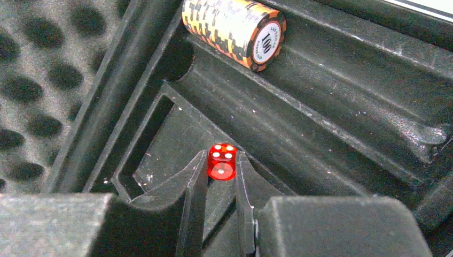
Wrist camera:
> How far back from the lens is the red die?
The red die appears at a camera distance of 14.8 centimetres.
